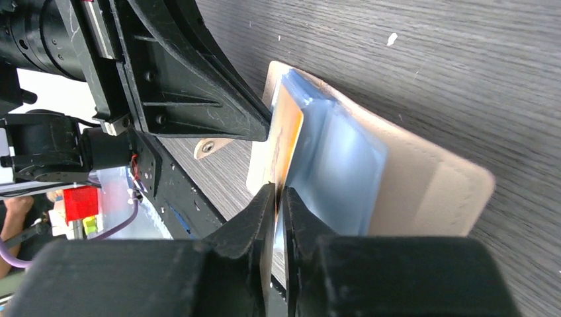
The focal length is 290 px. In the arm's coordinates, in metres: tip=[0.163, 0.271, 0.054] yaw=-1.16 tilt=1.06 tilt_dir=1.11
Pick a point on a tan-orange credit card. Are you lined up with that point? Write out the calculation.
Tan-orange credit card: pixel (287, 120)
Going straight down, the gripper lands at: (327, 180)
Offset right in the picture ≈ 0.000 m
Offset up in the picture ≈ 0.037 m
Picture right, in the arm's axes = (cos(yaw), sin(yaw)) = (cos(-1.16), sin(-1.16)) = (0.399, -0.917)
Picture up, in the arm's axes = (-sin(yaw), cos(yaw)) = (0.917, 0.399)
Move = offset right × picture right + offset up × picture up = 0.000 × (0.399, -0.917) + 0.037 × (0.917, 0.399) = (0.034, 0.015) m
Target = tip + move = (0.163, 0.271) + (0.034, 0.015) = (0.197, 0.286) m
Distance to move = √(0.034² + 0.015²) = 0.037 m
Lined up (within 0.02 m)? 0.037 ≥ 0.02, so no
